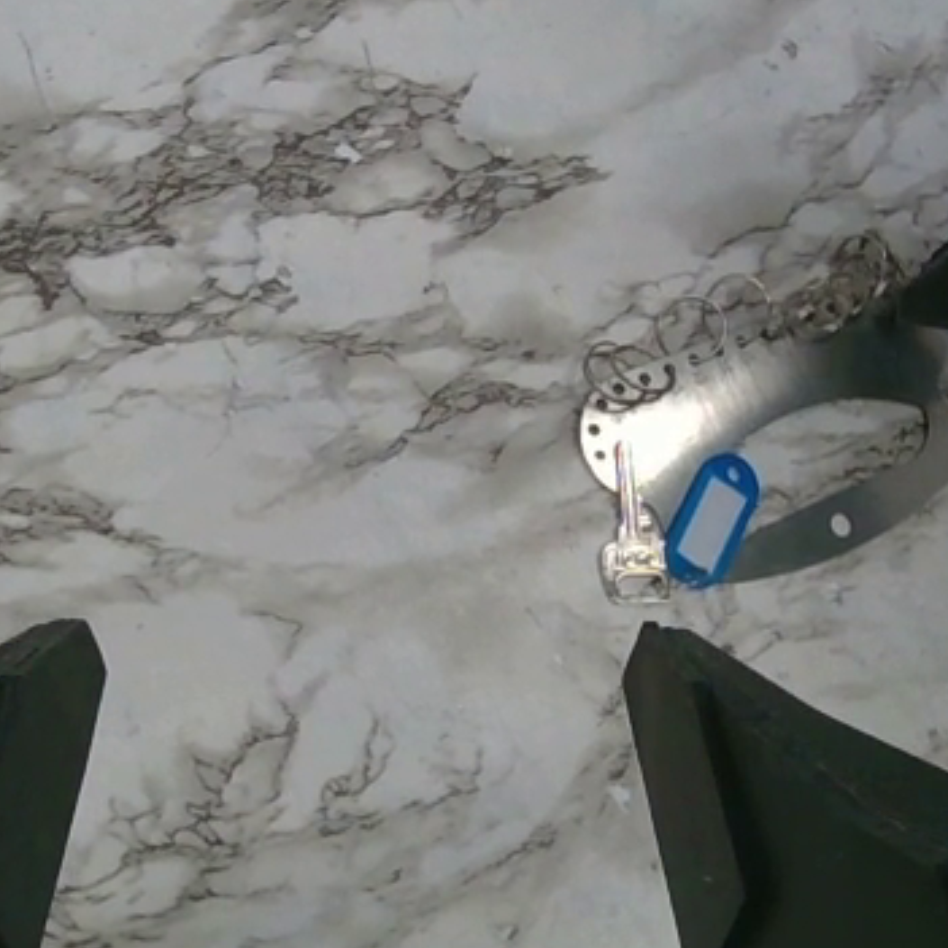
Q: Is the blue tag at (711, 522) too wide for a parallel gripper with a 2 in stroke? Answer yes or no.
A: no
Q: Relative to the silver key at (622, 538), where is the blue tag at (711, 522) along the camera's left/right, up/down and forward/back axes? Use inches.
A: 1.2 right / 0.2 up / 0.2 forward
